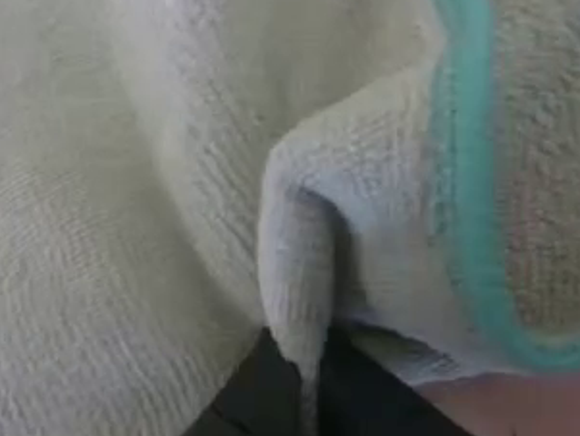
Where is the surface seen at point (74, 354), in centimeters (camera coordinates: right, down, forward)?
(-3.7, 2.3, 10.2)

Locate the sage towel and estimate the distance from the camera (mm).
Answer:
(290,311), 93 mm

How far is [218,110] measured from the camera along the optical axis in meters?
0.099

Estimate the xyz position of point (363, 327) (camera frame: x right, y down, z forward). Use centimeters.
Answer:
(1.1, 1.7, 9.8)

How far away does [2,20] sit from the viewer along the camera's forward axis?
114mm

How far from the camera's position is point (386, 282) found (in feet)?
0.302

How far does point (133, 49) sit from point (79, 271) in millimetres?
39

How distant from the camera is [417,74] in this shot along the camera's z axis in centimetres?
9.1

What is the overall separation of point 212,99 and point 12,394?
6.1 centimetres

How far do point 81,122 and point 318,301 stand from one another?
0.053m

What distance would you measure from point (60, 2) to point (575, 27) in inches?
3.35

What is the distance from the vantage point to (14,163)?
110 mm

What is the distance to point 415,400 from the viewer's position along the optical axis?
7.8 cm

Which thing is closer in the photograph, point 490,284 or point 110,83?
point 490,284

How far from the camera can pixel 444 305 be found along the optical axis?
90 mm

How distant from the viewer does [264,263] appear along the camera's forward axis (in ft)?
0.309
